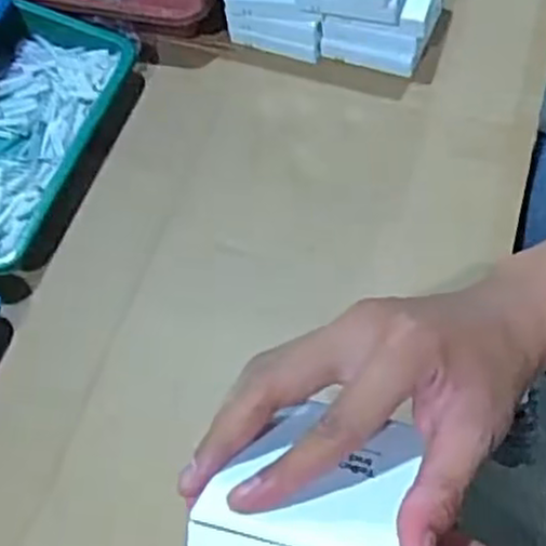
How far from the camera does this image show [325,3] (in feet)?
2.030

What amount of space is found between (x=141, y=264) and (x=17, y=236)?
97 millimetres

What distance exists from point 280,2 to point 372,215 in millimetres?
194

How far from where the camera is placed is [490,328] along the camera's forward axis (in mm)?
339

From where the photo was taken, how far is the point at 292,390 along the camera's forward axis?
327 mm

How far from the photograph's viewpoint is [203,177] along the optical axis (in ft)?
2.067

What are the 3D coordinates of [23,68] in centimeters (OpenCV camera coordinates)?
(-21.1, -17.4, 67.3)

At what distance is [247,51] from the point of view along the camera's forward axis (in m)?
0.695

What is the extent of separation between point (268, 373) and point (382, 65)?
414 millimetres

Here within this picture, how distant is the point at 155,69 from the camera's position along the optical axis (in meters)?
0.690

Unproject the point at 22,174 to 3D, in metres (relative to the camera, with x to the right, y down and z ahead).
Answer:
(-0.201, -0.079, 0.640)

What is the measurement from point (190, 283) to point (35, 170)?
6.40 inches

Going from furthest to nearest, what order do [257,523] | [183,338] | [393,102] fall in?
[393,102] → [183,338] → [257,523]

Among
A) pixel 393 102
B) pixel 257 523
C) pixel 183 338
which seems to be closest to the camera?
pixel 257 523

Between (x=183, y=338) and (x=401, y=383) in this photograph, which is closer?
(x=401, y=383)

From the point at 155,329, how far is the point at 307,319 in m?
0.114

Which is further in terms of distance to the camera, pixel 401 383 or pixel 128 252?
pixel 128 252

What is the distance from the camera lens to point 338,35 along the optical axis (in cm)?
65.2

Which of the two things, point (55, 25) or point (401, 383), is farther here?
point (55, 25)

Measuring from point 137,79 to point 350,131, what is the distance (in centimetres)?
19.9

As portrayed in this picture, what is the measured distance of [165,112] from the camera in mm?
661

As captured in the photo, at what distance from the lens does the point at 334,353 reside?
0.331 metres

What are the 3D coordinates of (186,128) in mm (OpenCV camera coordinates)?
(-72, -121, 655)
